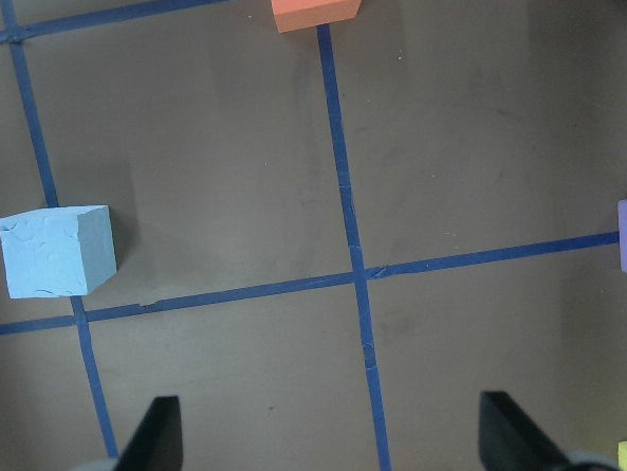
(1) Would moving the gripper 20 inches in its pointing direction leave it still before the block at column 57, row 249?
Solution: No.
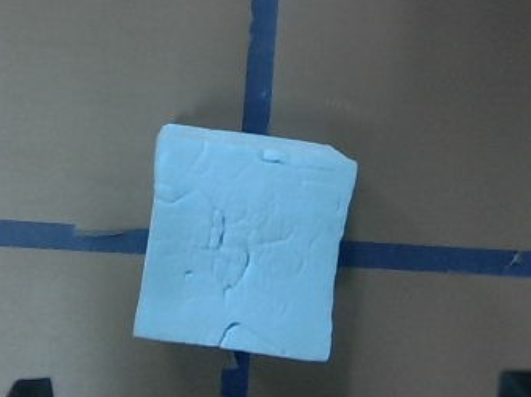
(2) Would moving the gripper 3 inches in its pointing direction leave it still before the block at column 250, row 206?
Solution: No.
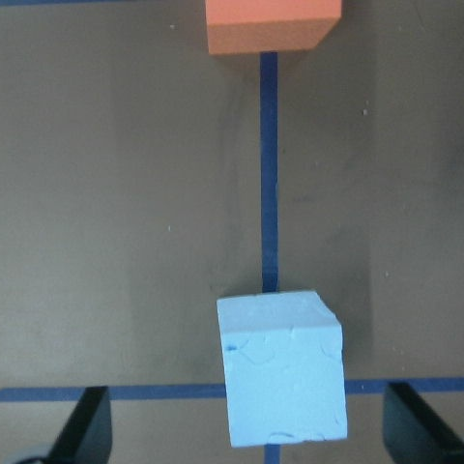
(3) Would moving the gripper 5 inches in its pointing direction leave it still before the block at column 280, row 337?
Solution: No.
